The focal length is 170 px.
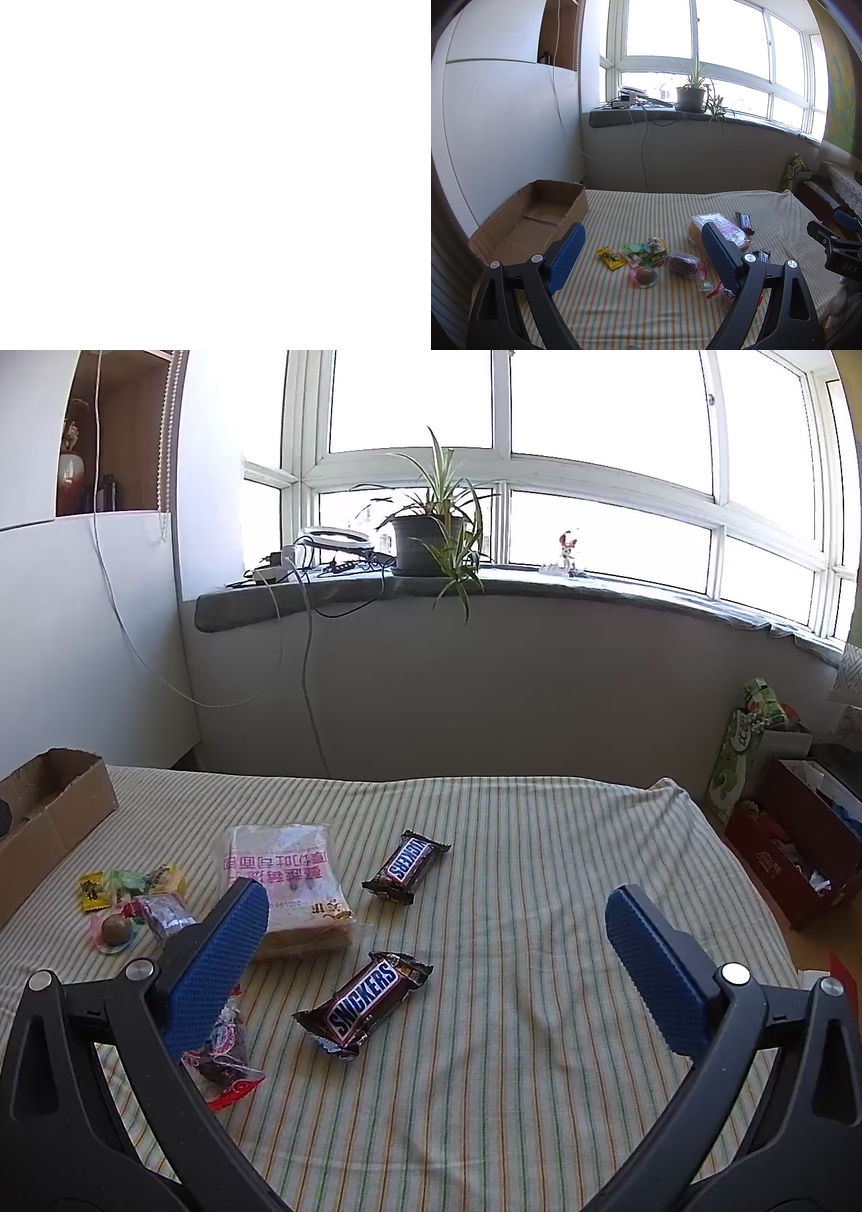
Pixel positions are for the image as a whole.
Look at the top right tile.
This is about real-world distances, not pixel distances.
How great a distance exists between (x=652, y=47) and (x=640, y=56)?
5.87 inches

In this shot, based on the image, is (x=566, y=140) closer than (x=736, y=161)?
Yes

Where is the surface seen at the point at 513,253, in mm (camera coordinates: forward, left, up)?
(220, 248, -141)

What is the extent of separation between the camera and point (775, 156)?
0.715 meters

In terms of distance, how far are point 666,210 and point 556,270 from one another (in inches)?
12.84

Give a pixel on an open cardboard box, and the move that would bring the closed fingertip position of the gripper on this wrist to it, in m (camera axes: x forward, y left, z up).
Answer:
[539,223], offset (0.173, 0.229, -0.064)

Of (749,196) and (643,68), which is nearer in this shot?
(749,196)

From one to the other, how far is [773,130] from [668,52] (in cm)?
107.1

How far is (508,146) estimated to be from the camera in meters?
0.283

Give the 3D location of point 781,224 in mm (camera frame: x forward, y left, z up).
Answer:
(294, -344, -114)

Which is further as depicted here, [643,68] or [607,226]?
[643,68]

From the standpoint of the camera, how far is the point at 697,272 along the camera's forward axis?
0.660 feet

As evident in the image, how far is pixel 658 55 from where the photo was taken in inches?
44.68

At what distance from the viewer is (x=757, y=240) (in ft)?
0.884

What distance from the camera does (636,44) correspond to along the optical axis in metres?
1.090

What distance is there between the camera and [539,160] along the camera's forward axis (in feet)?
1.397

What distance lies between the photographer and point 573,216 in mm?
284

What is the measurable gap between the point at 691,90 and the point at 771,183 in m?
0.722
